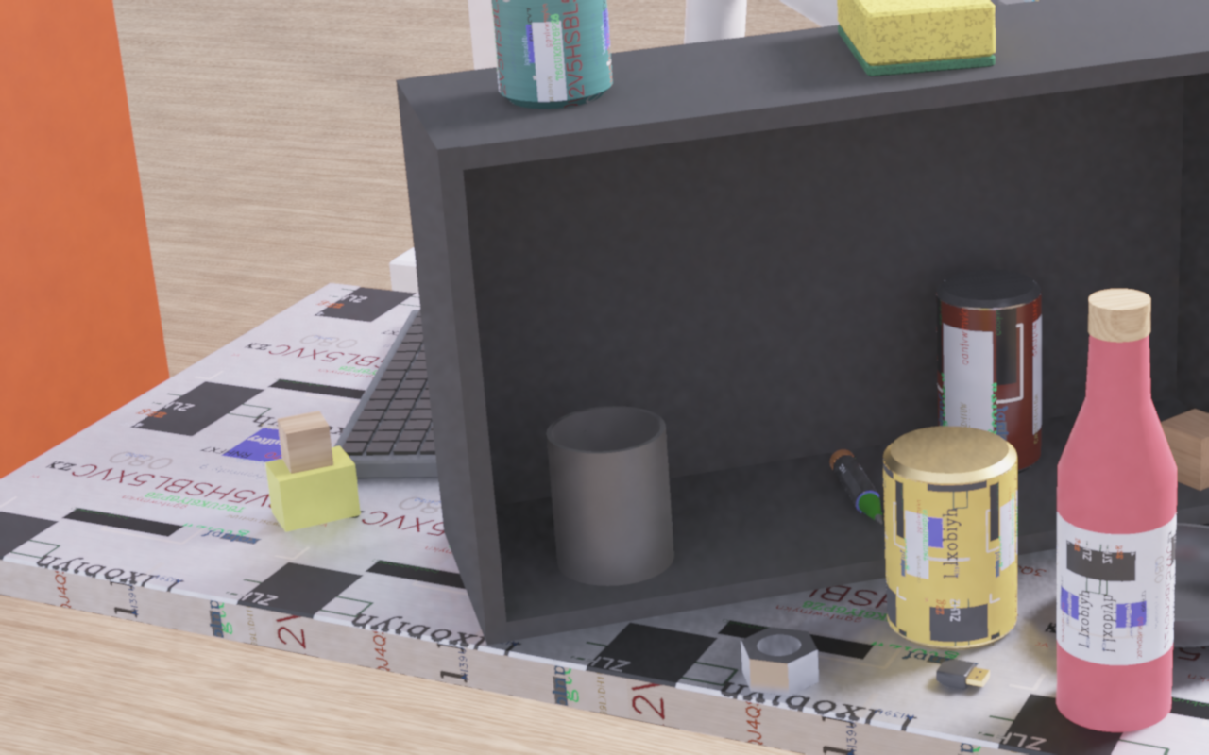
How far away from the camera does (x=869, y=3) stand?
1.312m

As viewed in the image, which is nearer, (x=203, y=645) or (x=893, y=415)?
(x=893, y=415)

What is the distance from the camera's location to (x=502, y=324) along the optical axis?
1440 millimetres

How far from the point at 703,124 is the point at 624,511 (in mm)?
243

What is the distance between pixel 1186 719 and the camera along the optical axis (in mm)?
1204

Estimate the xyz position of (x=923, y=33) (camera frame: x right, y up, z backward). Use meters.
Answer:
(0.181, 0.195, -1.293)

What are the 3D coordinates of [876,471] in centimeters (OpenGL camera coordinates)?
(17.8, -6.1, -149.1)

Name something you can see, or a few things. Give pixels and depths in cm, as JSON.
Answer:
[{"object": "bottle", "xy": [1115, 533], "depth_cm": 115.5}, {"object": "block", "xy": [313, 493], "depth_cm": 149.6}]

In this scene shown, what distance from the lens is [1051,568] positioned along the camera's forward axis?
4.509ft

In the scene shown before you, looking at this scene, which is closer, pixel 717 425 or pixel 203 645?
pixel 717 425

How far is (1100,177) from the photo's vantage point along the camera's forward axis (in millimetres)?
1497

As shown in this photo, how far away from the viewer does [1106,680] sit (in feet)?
3.897

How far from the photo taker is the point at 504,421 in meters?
1.464

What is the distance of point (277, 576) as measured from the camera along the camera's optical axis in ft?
4.718

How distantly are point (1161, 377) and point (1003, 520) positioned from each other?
1.129ft

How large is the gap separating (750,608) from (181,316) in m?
2.528

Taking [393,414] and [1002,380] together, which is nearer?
[1002,380]

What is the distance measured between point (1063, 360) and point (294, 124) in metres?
3.468
